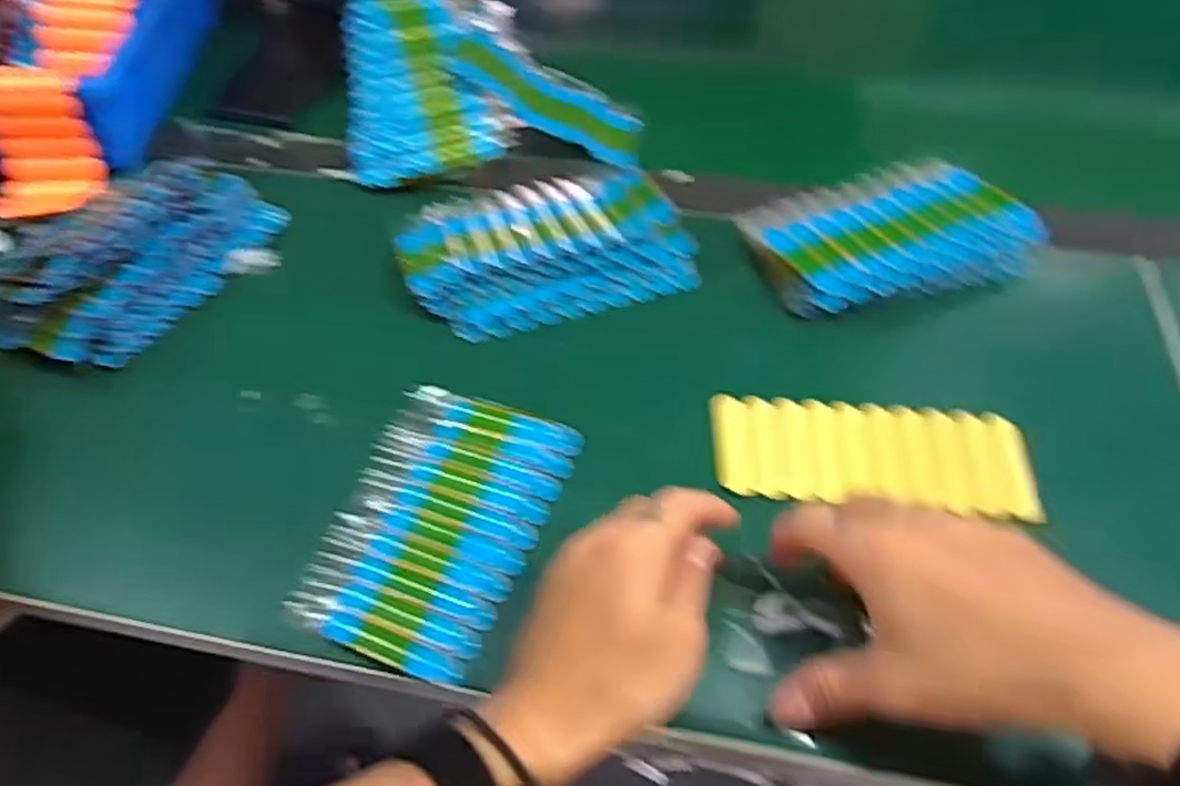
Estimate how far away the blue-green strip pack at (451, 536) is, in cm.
42.2
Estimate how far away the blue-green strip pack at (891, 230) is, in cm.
51.8
